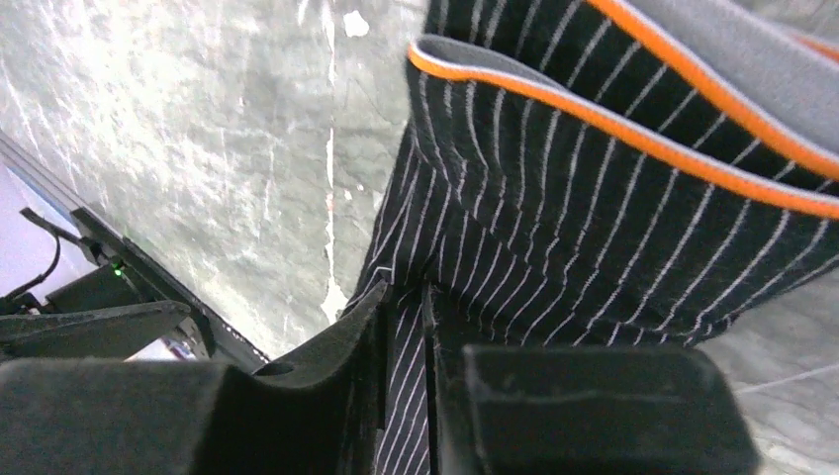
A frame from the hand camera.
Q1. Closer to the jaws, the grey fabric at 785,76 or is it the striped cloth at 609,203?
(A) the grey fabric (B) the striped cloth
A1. (B) the striped cloth

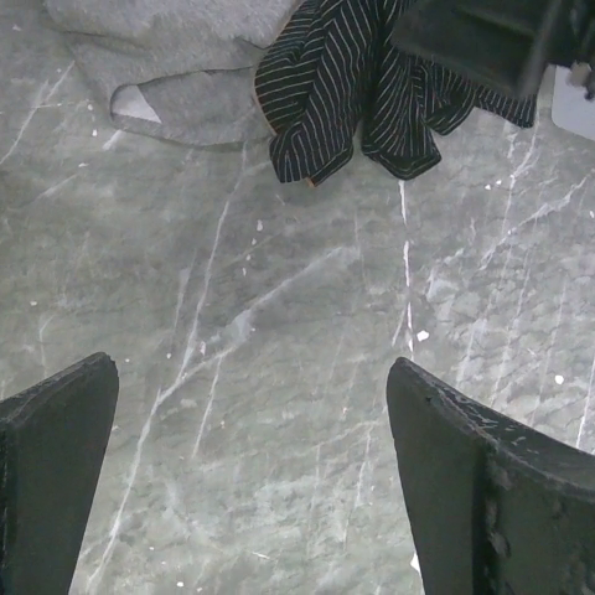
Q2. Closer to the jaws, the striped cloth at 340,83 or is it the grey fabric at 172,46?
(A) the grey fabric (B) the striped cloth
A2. (B) the striped cloth

